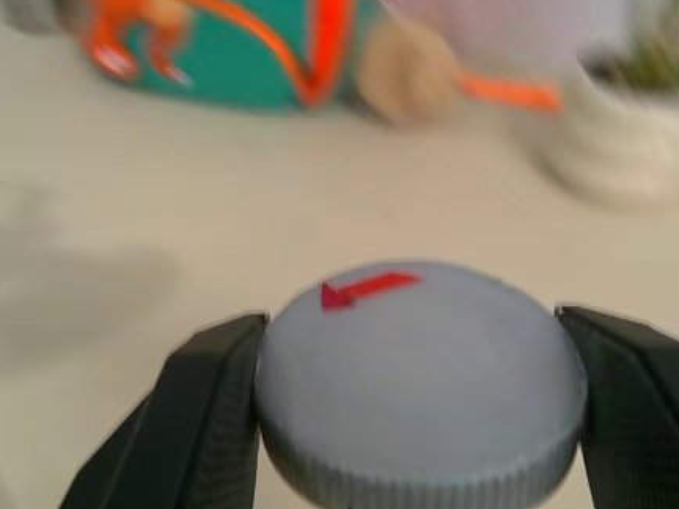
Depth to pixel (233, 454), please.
Roughly 0.077 m.
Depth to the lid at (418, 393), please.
Roughly 0.083 m.
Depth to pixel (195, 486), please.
Roughly 0.062 m.
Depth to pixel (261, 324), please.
Roughly 0.100 m.
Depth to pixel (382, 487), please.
Roughly 0.072 m.
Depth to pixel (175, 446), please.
Roughly 0.064 m.
